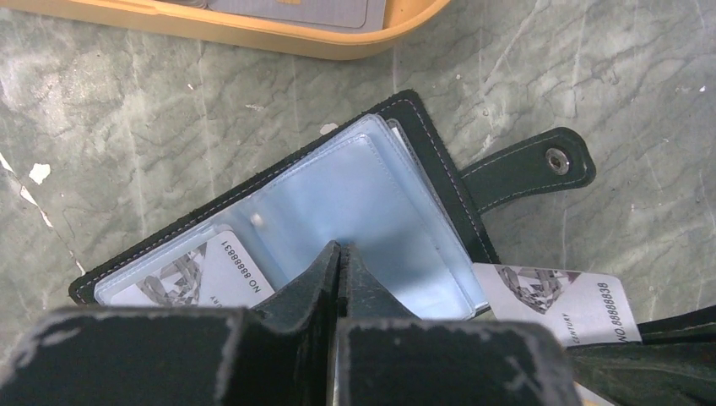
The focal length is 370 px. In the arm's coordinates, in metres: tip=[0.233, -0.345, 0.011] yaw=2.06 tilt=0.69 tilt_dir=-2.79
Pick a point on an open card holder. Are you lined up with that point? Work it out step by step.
Open card holder: pixel (372, 194)
Going straight down, the gripper lands at: (340, 242)
Offset right in the picture ≈ 0.012 m
Offset up in the picture ≈ 0.022 m
Picture right, in the arm's axes = (cos(yaw), sin(yaw)) = (cos(2.06), sin(2.06)) = (-0.470, 0.883)
Picture up, in the arm's axes = (-sin(yaw), cos(yaw)) = (-0.883, -0.470)
Move = offset right × picture right + offset up × picture up = 0.012 × (-0.470, 0.883) + 0.022 × (-0.883, -0.470) = (-0.025, 0.000) m
Goal = tip + move = (0.233, -0.345) + (-0.025, 0.000) = (0.208, -0.345) m
Length of the move = √((-0.025)² + 0.000²) = 0.025 m
Lined up (within 0.02 m)? 0.025 ≥ 0.02, so no
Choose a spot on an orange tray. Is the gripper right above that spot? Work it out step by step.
Orange tray: pixel (254, 29)
Going straight down, the gripper lands at: (340, 242)
Offset right in the picture ≈ -0.027 m
Offset up in the picture ≈ 0.075 m
Picture right, in the arm's axes = (cos(yaw), sin(yaw)) = (cos(2.06), sin(2.06)) = (-0.470, 0.883)
Picture up, in the arm's axes = (-sin(yaw), cos(yaw)) = (-0.883, -0.470)
Move = offset right × picture right + offset up × picture up = -0.027 × (-0.470, 0.883) + 0.075 × (-0.883, -0.470) = (-0.054, -0.059) m
Goal = tip + move = (0.233, -0.345) + (-0.054, -0.059) = (0.179, -0.404) m
Length of the move = √((-0.054)² + (-0.059)²) = 0.080 m
Lined up (within 0.02 m)? 0.080 ≥ 0.02, so no
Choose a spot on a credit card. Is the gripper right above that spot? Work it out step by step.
Credit card: pixel (553, 296)
Going straight down, the gripper lands at: (340, 242)
Offset right in the picture ≈ 0.072 m
Offset up in the picture ≈ -0.009 m
Picture right, in the arm's axes = (cos(yaw), sin(yaw)) = (cos(2.06), sin(2.06)) = (-0.470, 0.883)
Picture up, in the arm's axes = (-sin(yaw), cos(yaw)) = (-0.883, -0.470)
Move = offset right × picture right + offset up × picture up = 0.072 × (-0.470, 0.883) + (-0.009) × (-0.883, -0.470) = (-0.026, 0.068) m
Goal = tip + move = (0.233, -0.345) + (-0.026, 0.068) = (0.207, -0.277) m
Length of the move = √((-0.026)² + 0.068²) = 0.073 m
Lined up (within 0.02 m)? 0.073 ≥ 0.02, so no
